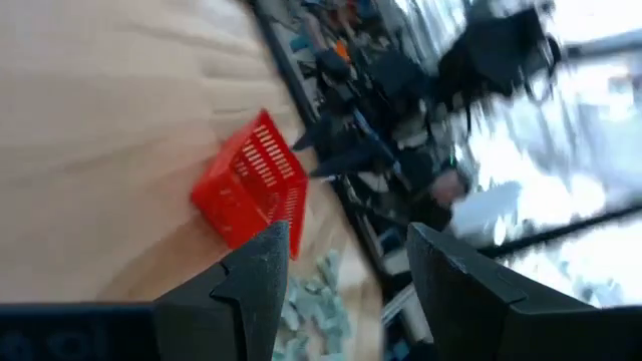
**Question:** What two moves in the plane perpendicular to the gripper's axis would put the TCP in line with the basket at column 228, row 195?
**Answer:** left 9 centimeters, down 5 centimeters

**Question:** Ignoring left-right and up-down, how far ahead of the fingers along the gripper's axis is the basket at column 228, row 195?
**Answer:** around 16 centimeters

